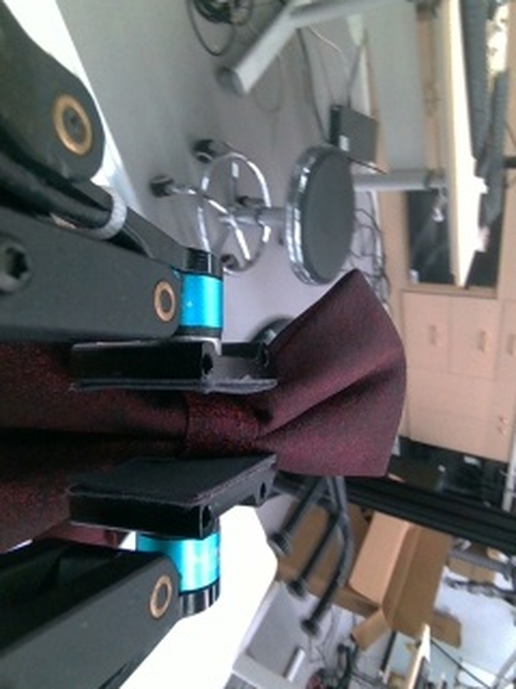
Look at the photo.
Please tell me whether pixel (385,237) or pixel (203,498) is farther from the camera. pixel (385,237)
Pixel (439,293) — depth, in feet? approx. 8.7 feet
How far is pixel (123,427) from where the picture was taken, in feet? approx. 0.3 feet
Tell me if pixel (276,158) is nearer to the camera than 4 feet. no
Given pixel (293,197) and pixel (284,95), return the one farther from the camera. pixel (284,95)
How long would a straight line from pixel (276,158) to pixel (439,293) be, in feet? approx. 4.7 feet
